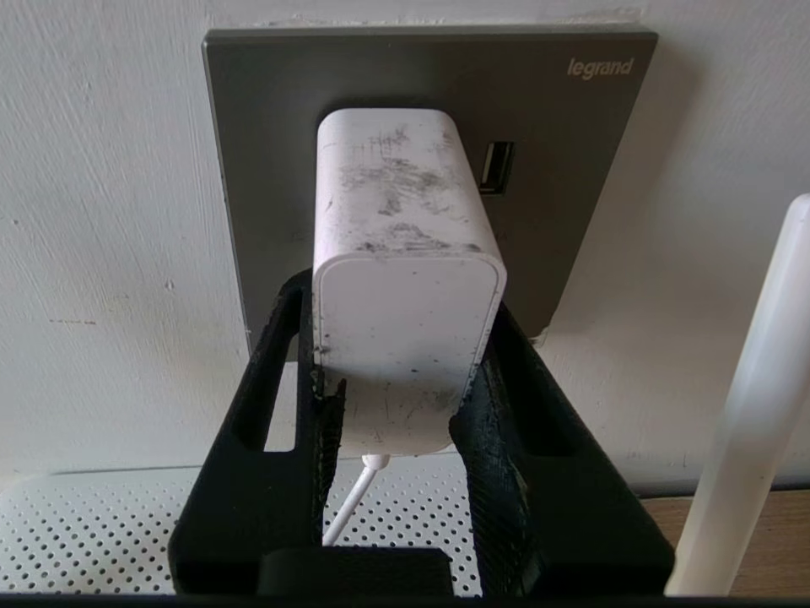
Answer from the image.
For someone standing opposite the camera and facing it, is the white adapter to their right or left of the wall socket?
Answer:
right
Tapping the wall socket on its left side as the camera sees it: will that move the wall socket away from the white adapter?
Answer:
yes
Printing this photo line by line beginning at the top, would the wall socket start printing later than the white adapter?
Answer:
no
